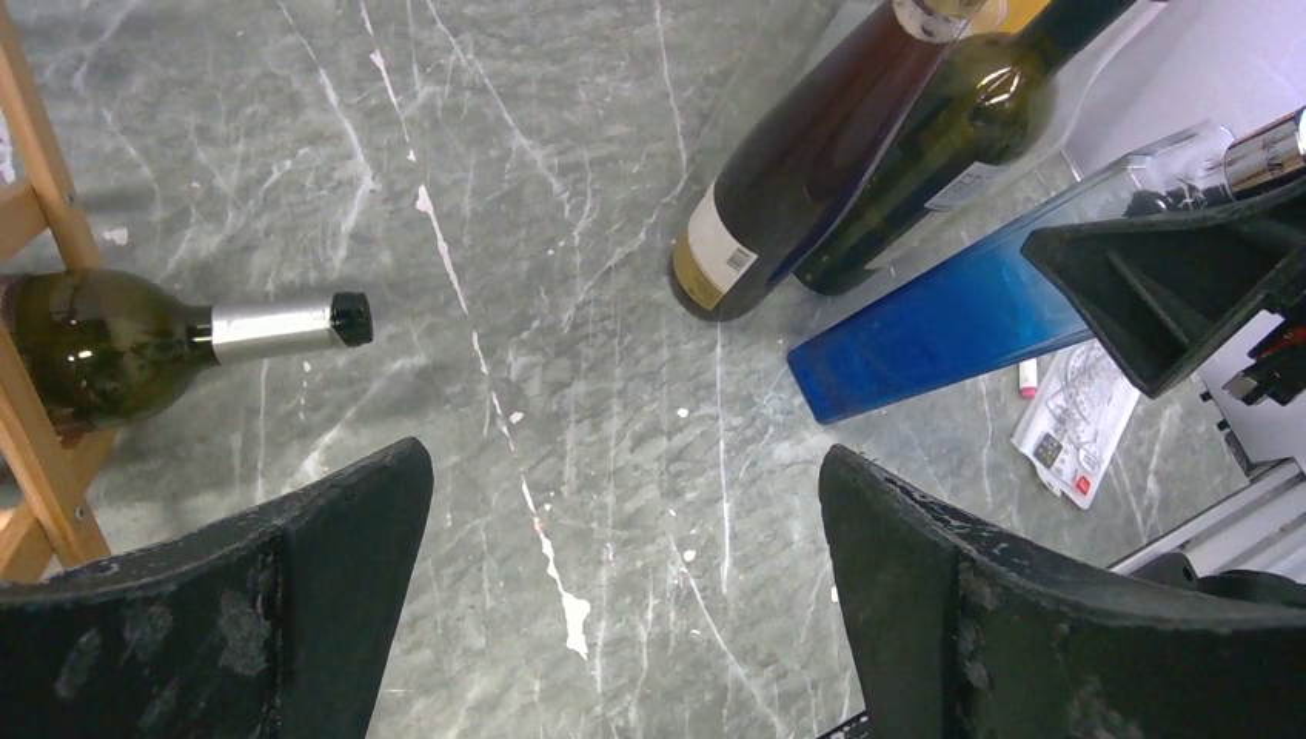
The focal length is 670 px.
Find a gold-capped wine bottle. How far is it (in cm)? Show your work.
Position in the image: (790, 180)
Edges: (777, 104), (865, 181)
Size in pixels = √((865 − 777)² + (181 − 104)²) = 117 px
Real size ≈ 5.9 cm
Distance from the camera = focal length × real size / size in pixels = 670 × 5.9 / 117 = 33.8 cm
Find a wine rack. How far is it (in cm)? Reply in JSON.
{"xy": [46, 527], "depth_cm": 26.6}
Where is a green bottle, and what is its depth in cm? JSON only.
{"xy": [981, 114], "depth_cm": 34.8}
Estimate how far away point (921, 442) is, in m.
0.501
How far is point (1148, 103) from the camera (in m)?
0.622
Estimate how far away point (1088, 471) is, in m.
0.531
